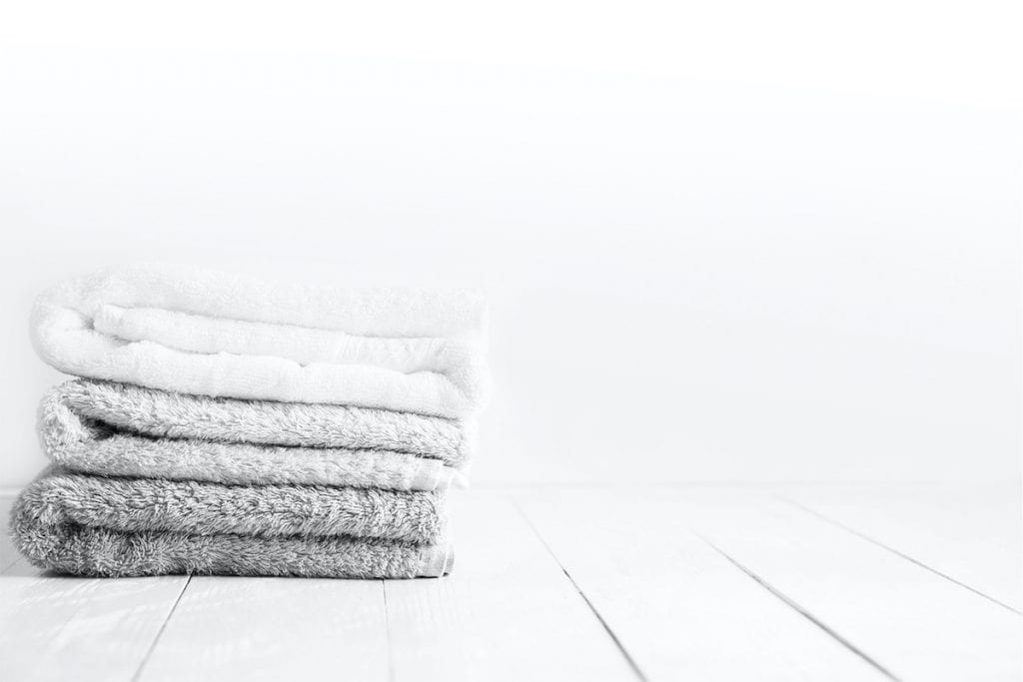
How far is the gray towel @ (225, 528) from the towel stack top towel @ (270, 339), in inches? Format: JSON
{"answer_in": 5.5}
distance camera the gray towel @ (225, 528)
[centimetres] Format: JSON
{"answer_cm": 110.0}
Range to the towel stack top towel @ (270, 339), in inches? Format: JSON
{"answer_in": 45.3}
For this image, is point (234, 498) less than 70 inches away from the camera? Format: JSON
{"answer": true}
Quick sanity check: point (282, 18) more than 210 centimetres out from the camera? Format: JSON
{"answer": false}
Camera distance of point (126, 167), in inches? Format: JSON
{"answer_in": 56.4}
